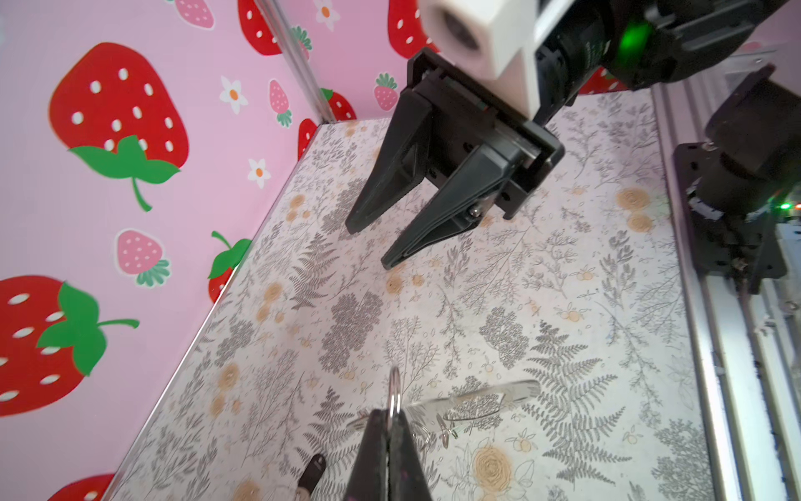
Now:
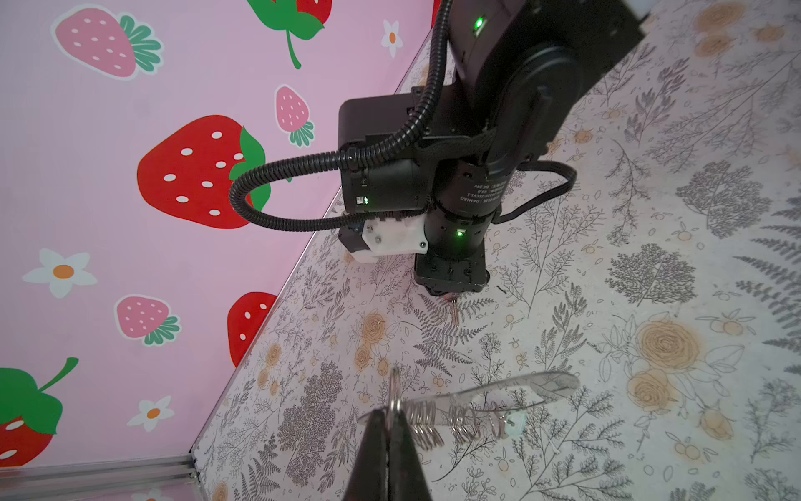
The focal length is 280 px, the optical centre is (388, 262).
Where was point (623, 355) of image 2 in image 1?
[466, 485]
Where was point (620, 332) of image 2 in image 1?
[462, 463]
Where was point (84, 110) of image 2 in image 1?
out of view
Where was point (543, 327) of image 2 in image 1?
hidden
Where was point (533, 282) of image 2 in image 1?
hidden
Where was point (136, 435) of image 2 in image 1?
out of view
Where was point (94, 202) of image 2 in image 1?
out of view
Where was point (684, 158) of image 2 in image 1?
[480, 302]
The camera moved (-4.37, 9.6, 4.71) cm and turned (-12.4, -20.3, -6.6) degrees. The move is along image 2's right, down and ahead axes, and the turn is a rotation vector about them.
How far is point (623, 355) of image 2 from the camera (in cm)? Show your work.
In image 1: (466, 485)
Lens distortion: small, but non-square pixels can throw off triangulation
Estimated depth ≈ 25.4 cm
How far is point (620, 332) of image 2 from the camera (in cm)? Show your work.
In image 1: (462, 463)
Lens distortion: small, but non-square pixels can throw off triangulation
Estimated depth ≈ 26.0 cm
